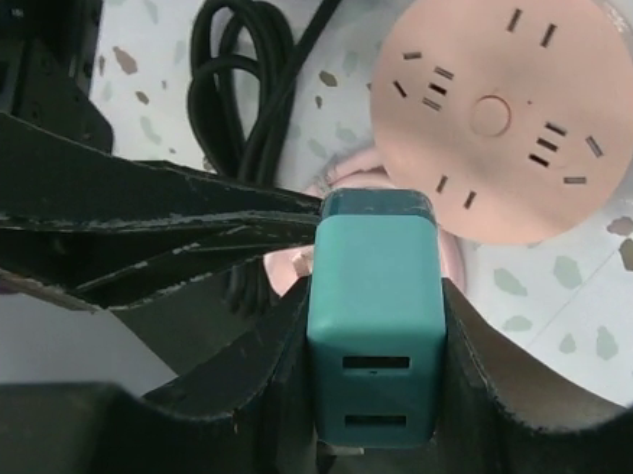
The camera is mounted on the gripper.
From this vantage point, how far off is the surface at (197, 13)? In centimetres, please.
27.4
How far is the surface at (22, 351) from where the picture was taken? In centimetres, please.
52.4
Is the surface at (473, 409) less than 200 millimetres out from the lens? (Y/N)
Y
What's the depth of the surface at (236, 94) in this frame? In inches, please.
11.8
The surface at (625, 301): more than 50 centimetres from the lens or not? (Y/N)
N
